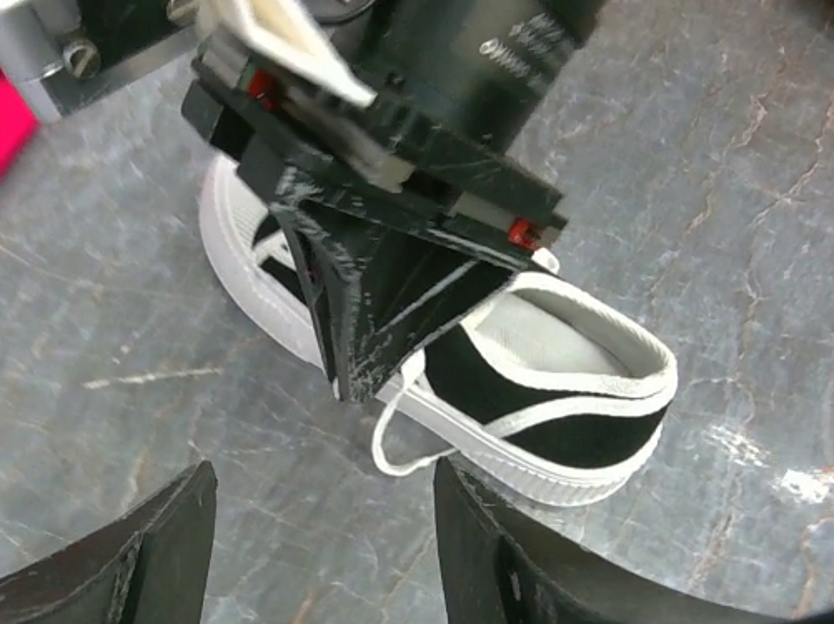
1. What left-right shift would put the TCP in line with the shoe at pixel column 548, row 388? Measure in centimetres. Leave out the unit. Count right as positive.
8.5
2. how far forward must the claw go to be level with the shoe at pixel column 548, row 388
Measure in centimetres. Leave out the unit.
7.9
